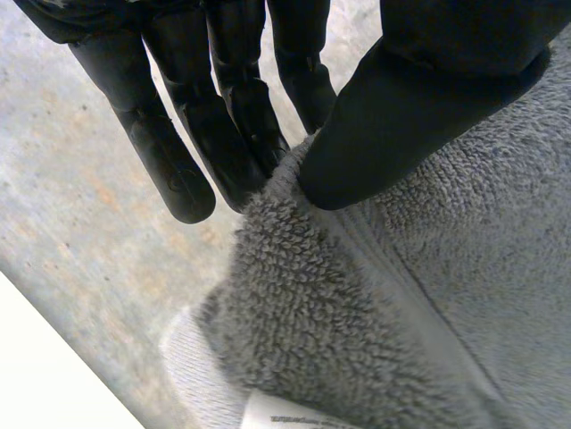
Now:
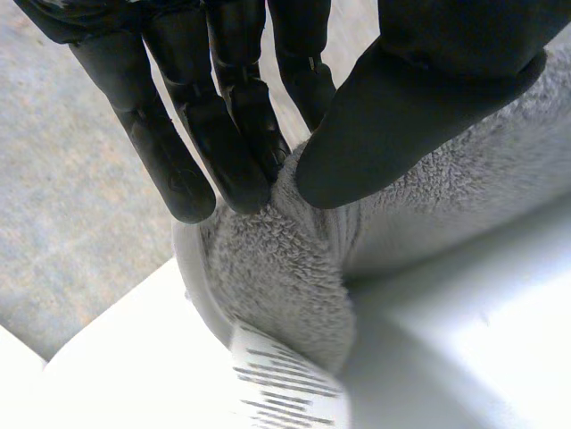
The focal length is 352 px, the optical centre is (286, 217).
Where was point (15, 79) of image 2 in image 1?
[204, 277]
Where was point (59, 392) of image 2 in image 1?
out of view
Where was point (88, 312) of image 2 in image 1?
out of view
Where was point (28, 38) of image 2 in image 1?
[214, 246]
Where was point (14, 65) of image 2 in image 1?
[204, 267]
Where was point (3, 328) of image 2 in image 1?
out of view
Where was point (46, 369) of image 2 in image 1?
out of view
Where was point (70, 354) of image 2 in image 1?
out of view
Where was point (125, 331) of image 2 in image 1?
out of view
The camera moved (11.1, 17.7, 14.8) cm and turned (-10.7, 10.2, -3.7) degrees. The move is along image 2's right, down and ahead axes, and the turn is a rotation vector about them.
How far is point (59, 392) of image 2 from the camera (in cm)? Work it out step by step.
Match in image 1: out of view, so can't triangulate
Estimated depth ≈ 42.8 cm
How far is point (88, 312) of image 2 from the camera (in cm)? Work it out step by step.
Match in image 1: out of view, so can't triangulate
Estimated depth ≈ 58.7 cm
